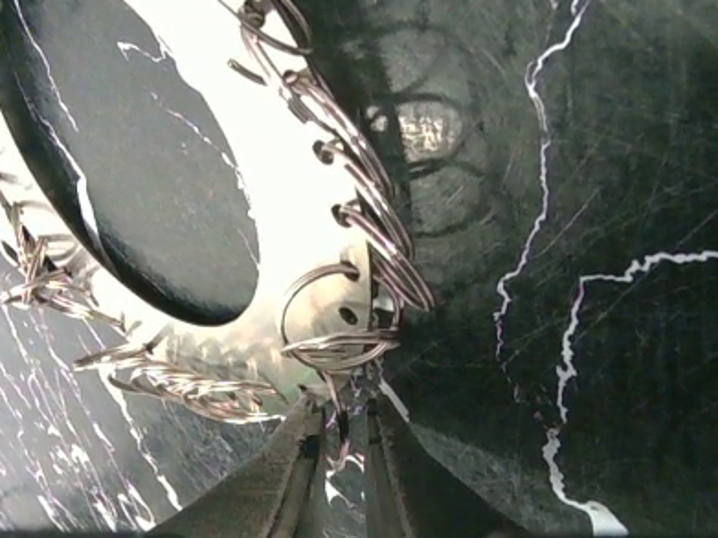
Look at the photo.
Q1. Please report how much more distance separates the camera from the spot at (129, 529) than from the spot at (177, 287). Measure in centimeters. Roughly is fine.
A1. 16

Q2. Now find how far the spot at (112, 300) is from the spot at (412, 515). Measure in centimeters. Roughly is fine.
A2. 15

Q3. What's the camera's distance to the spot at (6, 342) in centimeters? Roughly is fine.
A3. 31

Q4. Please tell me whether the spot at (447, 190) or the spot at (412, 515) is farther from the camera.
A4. spot at (447, 190)

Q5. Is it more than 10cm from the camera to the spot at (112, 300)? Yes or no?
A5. yes

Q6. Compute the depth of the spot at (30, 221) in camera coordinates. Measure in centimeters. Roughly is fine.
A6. 21

